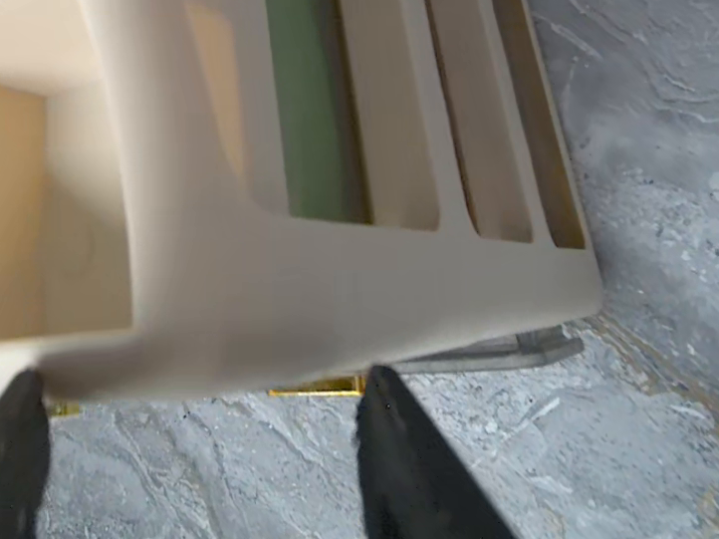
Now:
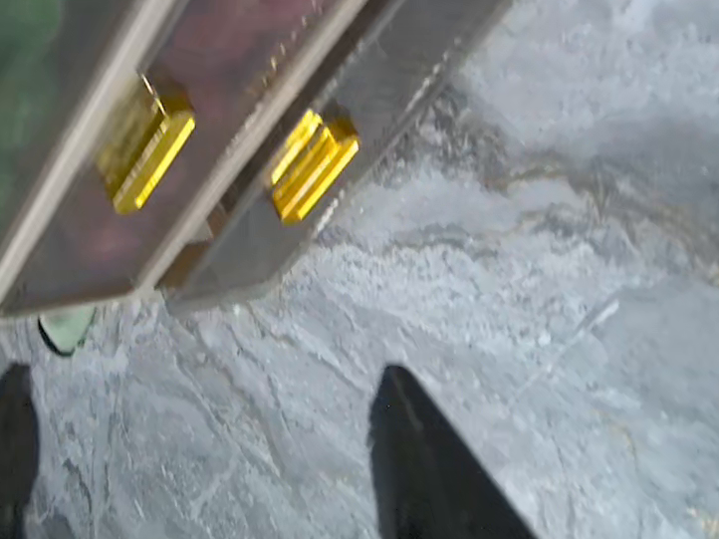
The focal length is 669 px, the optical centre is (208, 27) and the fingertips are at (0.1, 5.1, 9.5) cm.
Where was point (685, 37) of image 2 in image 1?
[633, 177]
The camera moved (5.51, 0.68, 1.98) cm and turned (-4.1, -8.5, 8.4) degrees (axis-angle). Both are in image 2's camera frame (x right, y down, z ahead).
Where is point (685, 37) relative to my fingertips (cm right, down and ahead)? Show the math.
In image 1: (633, 177)
Lens distortion: small
Corrected for the turn = (633, 177) rotated by (4.1, 8.5, -8.4) degrees = (799, 64)
Disparity in x = 799 - 685 = 114 px
Pixels from centre = 799 - 208 = 591 px
Depth = (focal length × move right - pixels from centre × move ahead) / disparity = (669 × 5.51 - 591 × 1.98) / 114 = (3686.19 - 1170.18) / 114 = 2516.01 / 114 = 22.1 cm
Right of the camera = (x - centre x) × depth / focal length = (685 - 208) × 22.1 / 669 = 15.8 cm
Down from the camera = (y - centre y) × depth / focal length = (37 - 27) × 22.1 / 669 = 0.3 cm
Offset = (right, down, depth) - fingertips = (15.8, 0.3, 22.1) - (0.1, 5.1, 9.5) = (15.7, -4.8, 12.6) cm
If I closed now, would that point be between the fingertips? no
